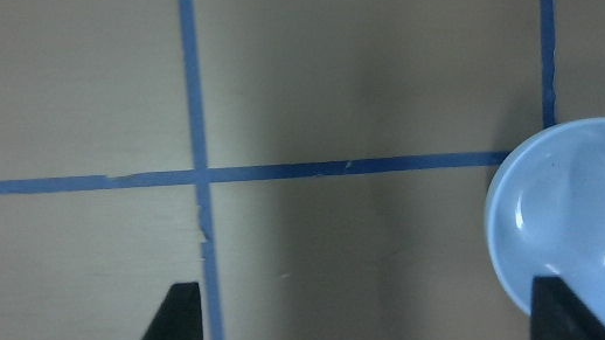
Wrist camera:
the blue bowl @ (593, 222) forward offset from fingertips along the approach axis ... 21.1cm
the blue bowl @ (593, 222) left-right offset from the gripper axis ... 17.5cm to the right
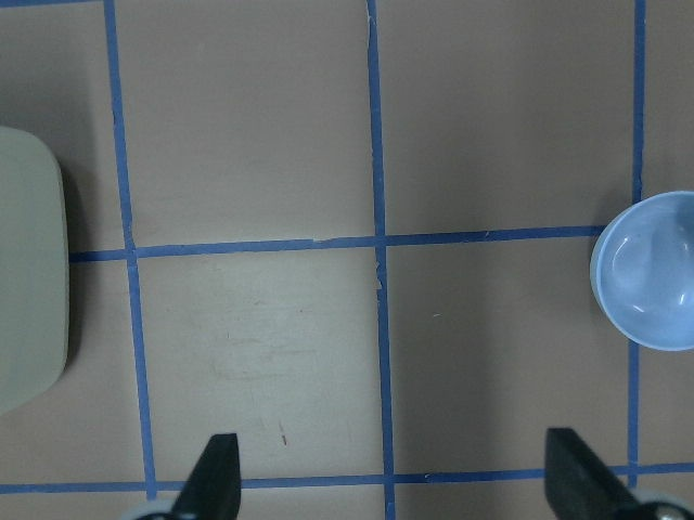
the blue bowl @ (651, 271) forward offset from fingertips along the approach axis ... 31.8cm
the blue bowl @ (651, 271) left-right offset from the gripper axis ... 26.8cm to the right
